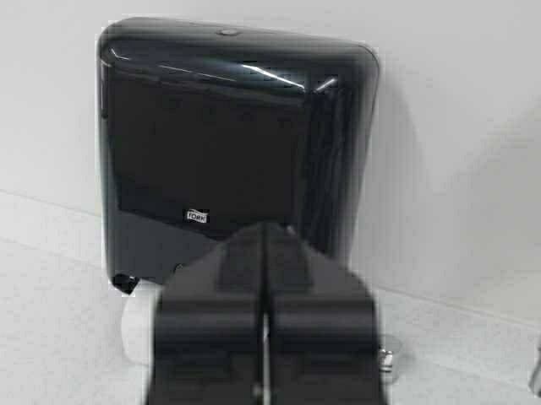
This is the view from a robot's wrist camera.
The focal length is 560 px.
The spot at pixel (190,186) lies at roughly 61.0cm from the camera.
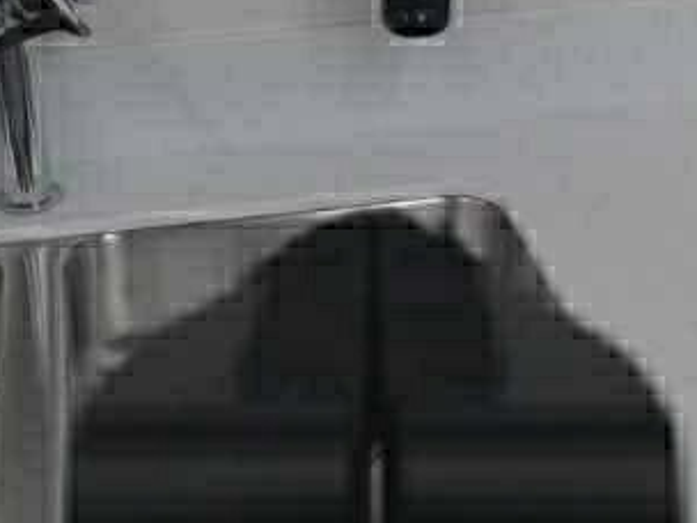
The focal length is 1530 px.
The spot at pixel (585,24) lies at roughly 124.6cm from the camera.
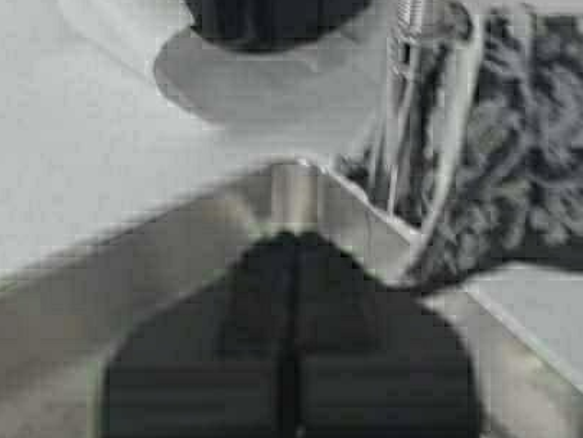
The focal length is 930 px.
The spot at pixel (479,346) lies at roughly 66.3cm from the camera.
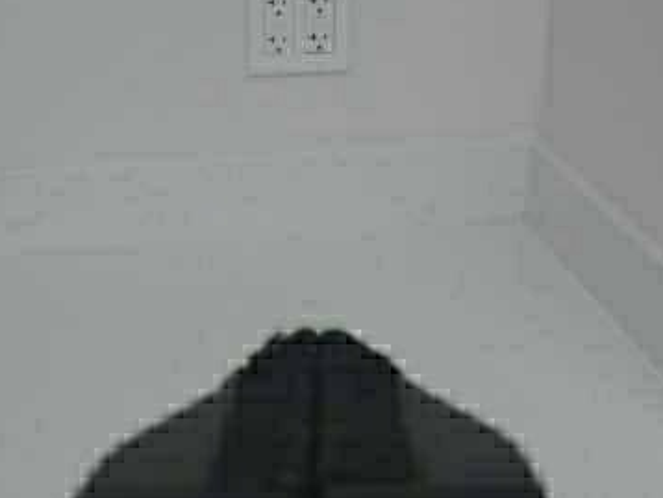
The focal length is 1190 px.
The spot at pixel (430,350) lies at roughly 107.7cm from the camera.
